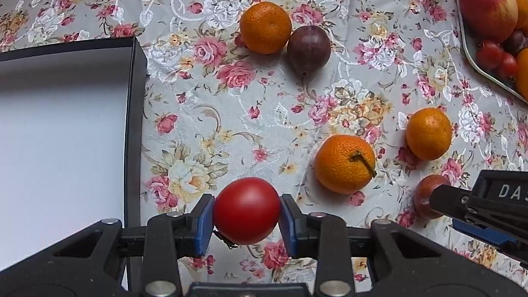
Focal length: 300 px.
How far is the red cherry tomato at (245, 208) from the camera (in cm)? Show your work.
Physical size ~ 2.9 cm
Endpoints: (224, 187), (269, 232)
Size in the image = sqrt((269 - 224)**2 + (232 - 187)**2) = 64 px
Depth = focal length * physical size / size in the image = 300 * 2.9 / 64 = 13.6 cm
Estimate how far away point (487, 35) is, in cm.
23.1
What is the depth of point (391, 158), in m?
0.218
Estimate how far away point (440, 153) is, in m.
0.197
